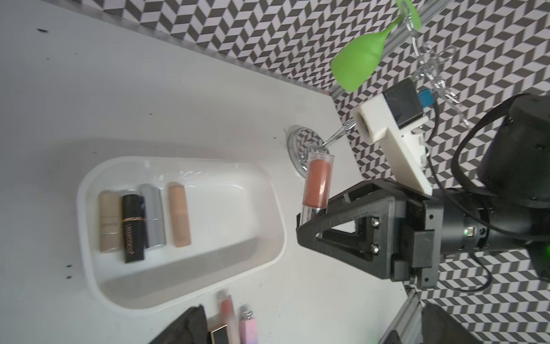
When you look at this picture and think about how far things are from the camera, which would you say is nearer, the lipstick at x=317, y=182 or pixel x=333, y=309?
The lipstick at x=317, y=182, by the look of it.

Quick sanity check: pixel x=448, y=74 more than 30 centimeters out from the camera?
yep

